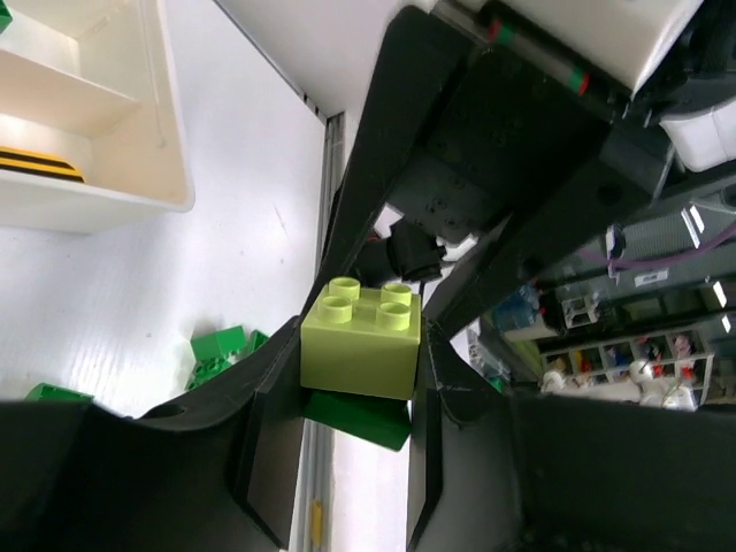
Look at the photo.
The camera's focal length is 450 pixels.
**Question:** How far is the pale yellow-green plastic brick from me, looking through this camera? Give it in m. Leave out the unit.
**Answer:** 0.118

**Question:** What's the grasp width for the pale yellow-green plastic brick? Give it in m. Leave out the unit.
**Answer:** 0.031

